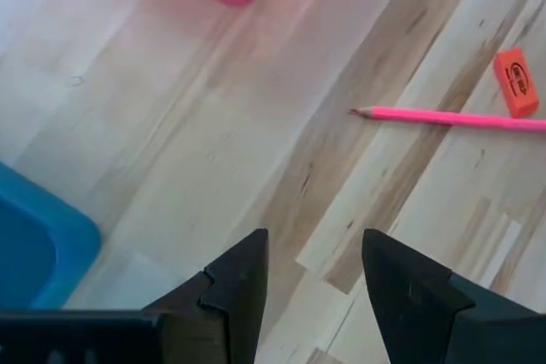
Question: Before I go further, how long is the orange-pink eraser at 515,82? In cm, please. Round it.
Answer: ~5 centimetres

Question: How far away does the pink pencil at 464,119 sit from the point where this was shot? In cm, please. Round it.
Answer: ~24 centimetres

Question: Guess how far the orange-pink eraser at 515,82 is from the lens. In cm, please. Round it.
Answer: ~25 centimetres

Question: Tell me how far it is between the orange-pink eraser at 515,82 and the pink pencil at 464,119. In cm, please. Round it.
Answer: ~5 centimetres

Question: Determine whether the orange-pink eraser at 515,82 is narrower than 4.2 centimetres. Reply YES or NO.
Answer: YES

